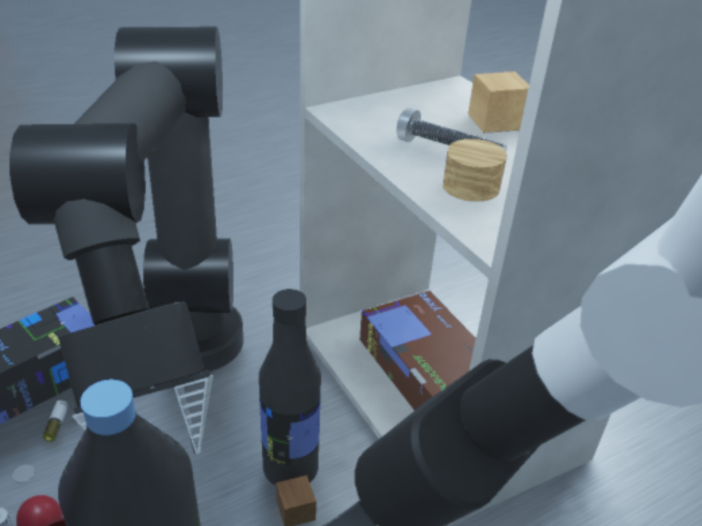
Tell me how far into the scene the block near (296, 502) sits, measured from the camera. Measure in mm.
Approximately 687 millimetres
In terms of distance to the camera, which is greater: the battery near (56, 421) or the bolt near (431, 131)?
The battery
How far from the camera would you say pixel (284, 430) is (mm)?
Approximately 682 millimetres
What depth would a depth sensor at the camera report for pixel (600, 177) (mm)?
Approximately 519 millimetres
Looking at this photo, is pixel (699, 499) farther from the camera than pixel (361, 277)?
No
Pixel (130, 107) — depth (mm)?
Approximately 644 millimetres
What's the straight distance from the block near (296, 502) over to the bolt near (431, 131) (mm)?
Approximately 374 millimetres
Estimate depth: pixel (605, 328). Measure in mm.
Approximately 317 millimetres
